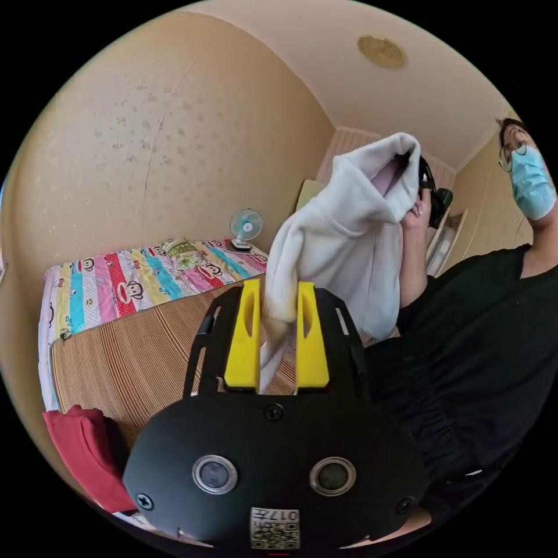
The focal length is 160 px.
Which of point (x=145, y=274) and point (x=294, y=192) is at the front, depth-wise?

Point (x=145, y=274).

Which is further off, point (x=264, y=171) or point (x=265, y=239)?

Point (x=265, y=239).

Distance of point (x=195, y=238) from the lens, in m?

~1.58 metres.

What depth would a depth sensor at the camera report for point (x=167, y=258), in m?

~1.19 metres.

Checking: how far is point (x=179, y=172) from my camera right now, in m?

~1.06 metres.

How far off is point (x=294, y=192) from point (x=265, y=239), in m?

~0.93 metres.

